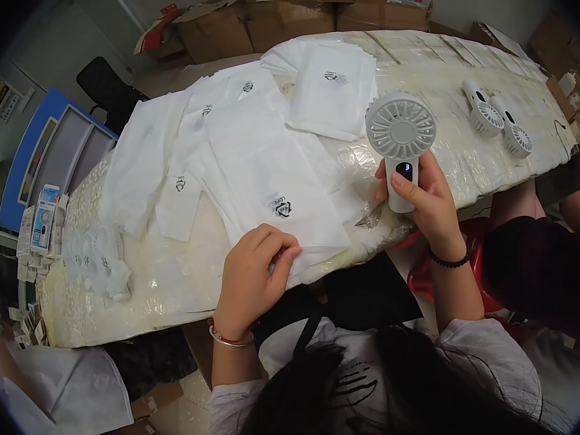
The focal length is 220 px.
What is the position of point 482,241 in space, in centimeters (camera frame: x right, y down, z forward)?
(59.7, 6.5, 49.4)

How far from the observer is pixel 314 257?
0.861ft

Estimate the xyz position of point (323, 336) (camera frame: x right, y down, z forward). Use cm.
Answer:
(6.4, 23.1, 38.7)

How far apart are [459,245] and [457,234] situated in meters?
0.016

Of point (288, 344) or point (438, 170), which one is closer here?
point (438, 170)

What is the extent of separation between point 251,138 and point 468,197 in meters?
0.325

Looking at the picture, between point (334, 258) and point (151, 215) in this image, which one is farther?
point (151, 215)

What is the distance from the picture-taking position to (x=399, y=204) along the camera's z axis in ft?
0.788

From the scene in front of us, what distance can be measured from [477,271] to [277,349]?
0.606 m

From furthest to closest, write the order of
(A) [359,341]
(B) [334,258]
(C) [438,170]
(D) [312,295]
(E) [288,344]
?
1. (D) [312,295]
2. (E) [288,344]
3. (A) [359,341]
4. (B) [334,258]
5. (C) [438,170]

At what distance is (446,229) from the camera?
187 mm

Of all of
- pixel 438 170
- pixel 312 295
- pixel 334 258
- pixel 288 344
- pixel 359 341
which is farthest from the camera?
pixel 312 295

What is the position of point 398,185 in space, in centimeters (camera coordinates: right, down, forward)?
(10.4, -3.2, 19.6)

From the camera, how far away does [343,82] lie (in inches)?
11.39

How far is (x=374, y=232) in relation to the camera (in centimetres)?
25.5

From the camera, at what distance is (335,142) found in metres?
0.288

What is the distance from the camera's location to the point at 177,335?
0.709 meters

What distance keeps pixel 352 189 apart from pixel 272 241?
0.116 meters

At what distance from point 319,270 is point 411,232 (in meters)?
0.129

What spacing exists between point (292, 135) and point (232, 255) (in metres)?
0.177

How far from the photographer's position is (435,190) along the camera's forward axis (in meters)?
0.195

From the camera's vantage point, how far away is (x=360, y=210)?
259 mm
